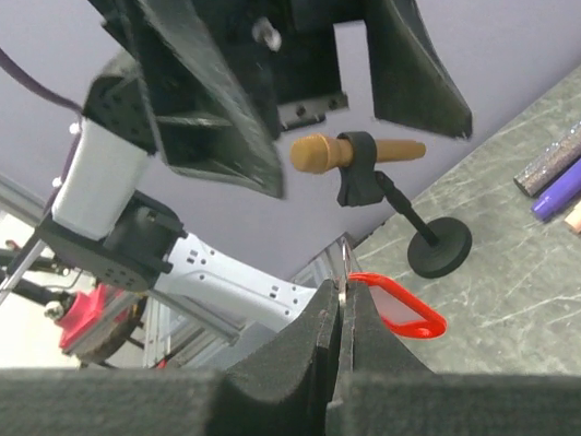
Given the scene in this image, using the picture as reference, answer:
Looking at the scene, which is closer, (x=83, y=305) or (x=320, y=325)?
(x=320, y=325)

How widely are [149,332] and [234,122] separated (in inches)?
45.23

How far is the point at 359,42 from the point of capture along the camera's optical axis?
28.95 inches

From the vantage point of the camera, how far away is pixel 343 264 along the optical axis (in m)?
0.87

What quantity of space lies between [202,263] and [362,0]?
1.291ft

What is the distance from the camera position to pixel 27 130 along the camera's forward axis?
0.73 meters

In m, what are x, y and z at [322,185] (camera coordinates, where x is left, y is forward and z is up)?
(-0.061, 0.866, 0.059)

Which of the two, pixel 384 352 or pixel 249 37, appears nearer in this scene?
pixel 384 352

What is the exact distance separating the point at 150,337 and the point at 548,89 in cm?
105.8

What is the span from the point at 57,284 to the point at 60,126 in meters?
0.89

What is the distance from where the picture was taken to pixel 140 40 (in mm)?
205

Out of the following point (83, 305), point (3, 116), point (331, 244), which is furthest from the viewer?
point (83, 305)

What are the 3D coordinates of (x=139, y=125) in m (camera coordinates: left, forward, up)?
(0.111, 0.378, 0.069)

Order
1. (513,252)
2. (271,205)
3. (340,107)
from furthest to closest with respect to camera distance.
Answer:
(271,205)
(513,252)
(340,107)

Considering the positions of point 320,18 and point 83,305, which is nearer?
point 320,18

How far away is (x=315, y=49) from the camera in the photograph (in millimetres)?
252

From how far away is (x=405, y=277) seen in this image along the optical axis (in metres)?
0.75

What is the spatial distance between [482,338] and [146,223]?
435 mm

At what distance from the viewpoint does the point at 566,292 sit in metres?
0.55

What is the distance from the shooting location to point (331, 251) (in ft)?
3.02

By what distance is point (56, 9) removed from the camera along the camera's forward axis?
26.05 inches

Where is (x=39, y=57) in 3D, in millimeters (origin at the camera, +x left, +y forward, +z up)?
(328, 687, 212)

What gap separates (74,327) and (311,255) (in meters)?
0.86
